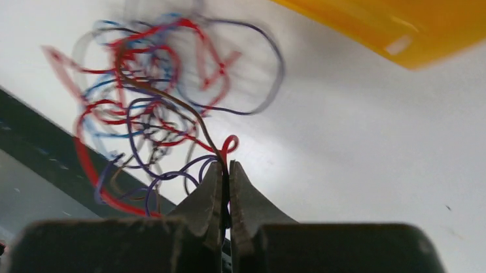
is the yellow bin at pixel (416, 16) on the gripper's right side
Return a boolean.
true
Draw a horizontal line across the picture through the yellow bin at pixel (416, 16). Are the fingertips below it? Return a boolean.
true
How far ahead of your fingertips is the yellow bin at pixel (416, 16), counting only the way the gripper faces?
about 2.3 centimetres
